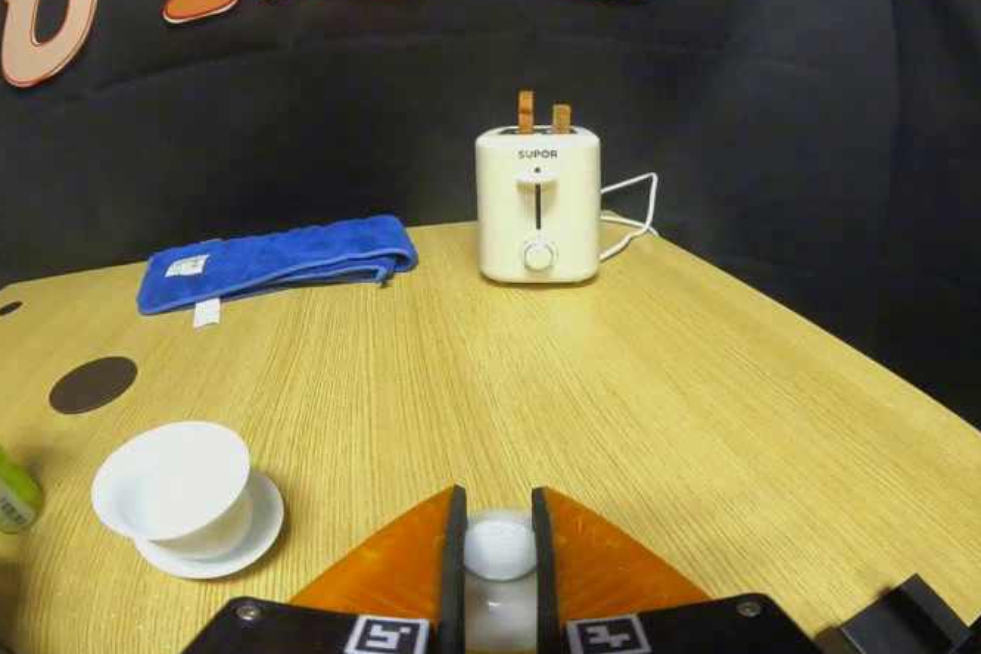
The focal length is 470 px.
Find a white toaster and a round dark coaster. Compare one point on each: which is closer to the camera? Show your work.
White toaster: pixel (538, 168), depth ≈ 42.6 cm
Round dark coaster: pixel (99, 377), depth ≈ 30.0 cm
Compare the depths: 30.0 < 42.6
Closer: round dark coaster
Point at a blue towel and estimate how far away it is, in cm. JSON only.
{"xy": [354, 249], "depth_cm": 52.3}
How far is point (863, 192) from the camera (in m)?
0.569
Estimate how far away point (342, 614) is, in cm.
6.9
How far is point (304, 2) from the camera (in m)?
0.476
